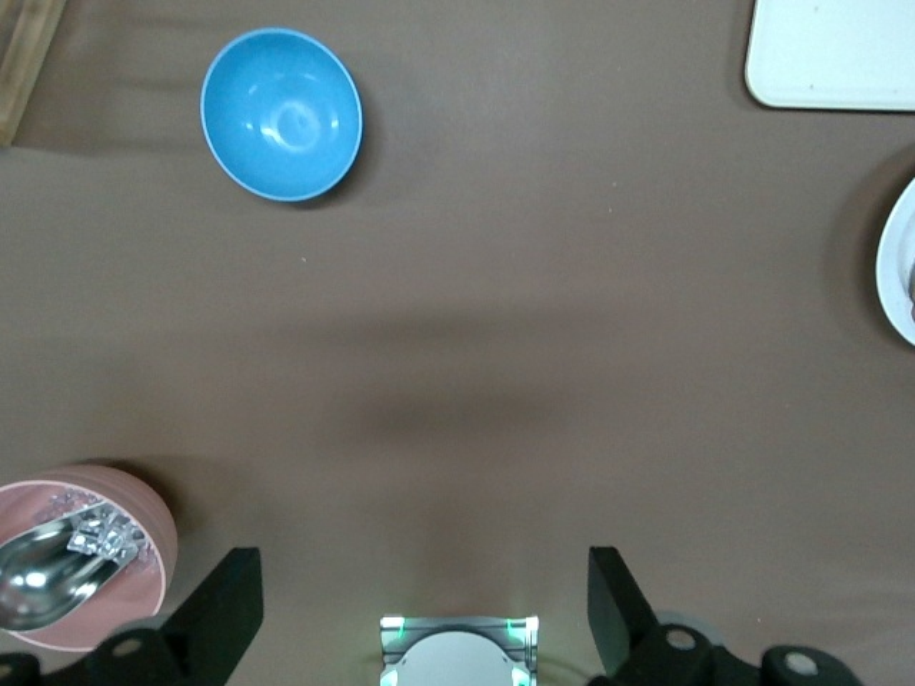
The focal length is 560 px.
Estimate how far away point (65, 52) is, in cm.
48.8
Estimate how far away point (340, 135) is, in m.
0.495
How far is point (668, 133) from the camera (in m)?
0.514
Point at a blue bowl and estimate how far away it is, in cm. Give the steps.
Location: (280, 107)
Edges: (206, 139), (355, 90)
Apparent size = sqrt((355 - 206)^2 + (139 - 90)^2) = 157 px
Physical size ≈ 13.2 cm
Distance = focal length * physical size / apparent size = 560 * 13.2 / 157 = 47.1 cm
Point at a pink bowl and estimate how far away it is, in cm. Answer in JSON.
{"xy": [132, 596], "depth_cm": 59.0}
